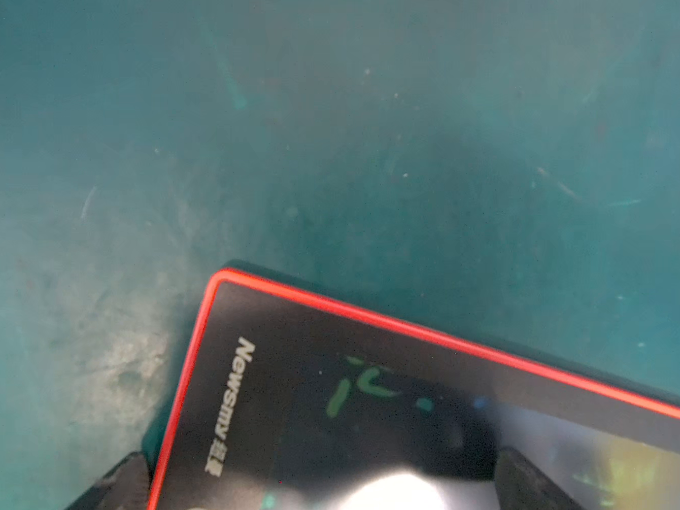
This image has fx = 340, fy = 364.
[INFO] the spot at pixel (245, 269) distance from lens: 8.5 cm
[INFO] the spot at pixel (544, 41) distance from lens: 8.4 cm
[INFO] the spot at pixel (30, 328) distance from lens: 8.3 cm
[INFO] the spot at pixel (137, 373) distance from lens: 8.6 cm
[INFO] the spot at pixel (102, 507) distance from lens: 6.9 cm
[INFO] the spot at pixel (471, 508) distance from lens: 9.6 cm
